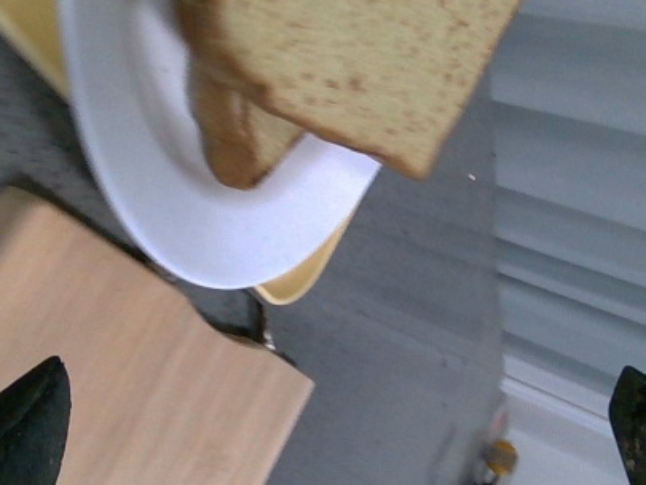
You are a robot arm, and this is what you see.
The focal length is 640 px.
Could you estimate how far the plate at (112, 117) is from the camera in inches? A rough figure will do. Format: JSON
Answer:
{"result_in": 6}
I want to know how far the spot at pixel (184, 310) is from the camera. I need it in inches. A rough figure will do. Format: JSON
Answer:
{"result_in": 9}
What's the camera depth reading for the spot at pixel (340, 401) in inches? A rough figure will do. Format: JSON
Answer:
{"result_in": 19}
